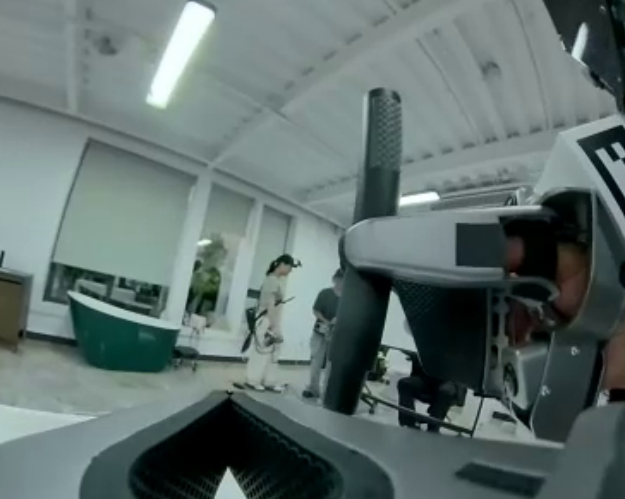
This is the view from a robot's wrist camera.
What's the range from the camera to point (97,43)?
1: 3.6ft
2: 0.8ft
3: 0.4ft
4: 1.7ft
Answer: 1: 3.6ft
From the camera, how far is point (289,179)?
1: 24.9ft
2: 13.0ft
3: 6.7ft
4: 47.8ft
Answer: 2: 13.0ft
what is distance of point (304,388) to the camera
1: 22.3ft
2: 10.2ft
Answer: 2: 10.2ft
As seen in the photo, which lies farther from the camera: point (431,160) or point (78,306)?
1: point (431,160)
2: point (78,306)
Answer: 1: point (431,160)
